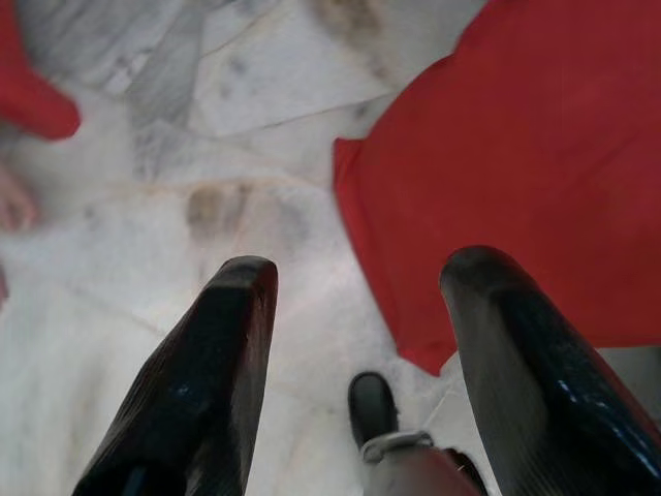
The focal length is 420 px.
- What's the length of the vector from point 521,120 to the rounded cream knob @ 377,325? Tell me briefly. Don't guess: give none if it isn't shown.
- none
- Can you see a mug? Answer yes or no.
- No
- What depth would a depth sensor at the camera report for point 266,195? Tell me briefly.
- Close to 27.4 inches.
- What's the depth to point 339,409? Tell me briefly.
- 25.2 inches or so.
